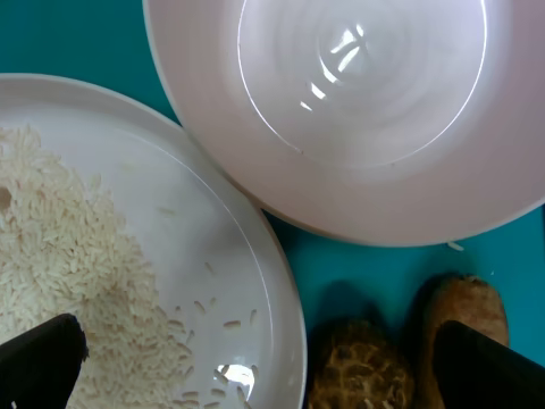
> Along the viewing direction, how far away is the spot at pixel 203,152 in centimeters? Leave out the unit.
8.9
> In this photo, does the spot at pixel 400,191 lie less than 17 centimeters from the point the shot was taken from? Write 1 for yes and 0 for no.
1
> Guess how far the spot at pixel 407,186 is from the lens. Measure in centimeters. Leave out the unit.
11.8
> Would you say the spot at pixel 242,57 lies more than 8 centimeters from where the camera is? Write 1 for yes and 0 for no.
1
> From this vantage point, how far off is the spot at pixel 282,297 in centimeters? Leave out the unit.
13.6
